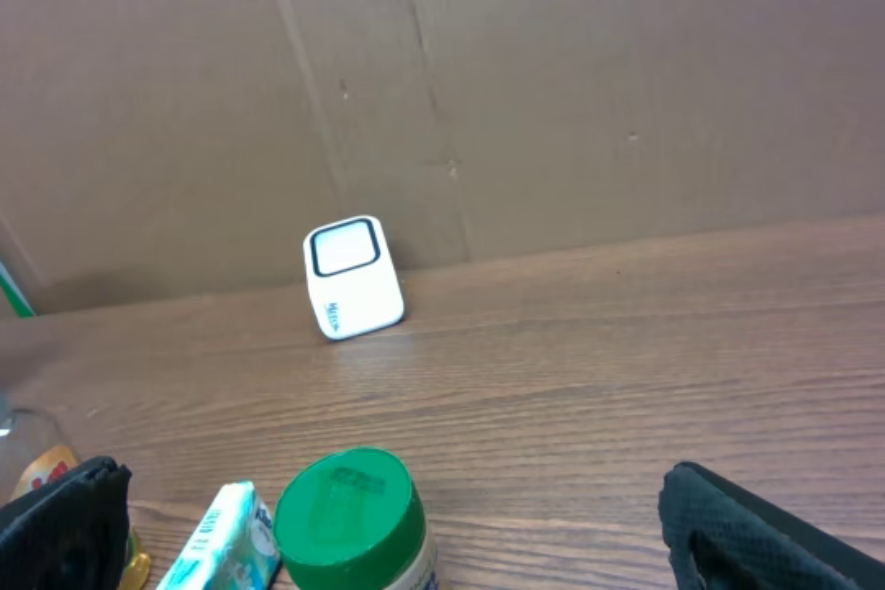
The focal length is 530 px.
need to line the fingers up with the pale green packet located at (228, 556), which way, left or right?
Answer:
Left
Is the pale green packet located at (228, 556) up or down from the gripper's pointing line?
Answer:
Down
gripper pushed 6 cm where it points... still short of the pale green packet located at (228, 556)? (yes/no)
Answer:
Yes
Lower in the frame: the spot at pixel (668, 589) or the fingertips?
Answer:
The spot at pixel (668, 589)
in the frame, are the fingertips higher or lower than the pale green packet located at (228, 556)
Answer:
Higher
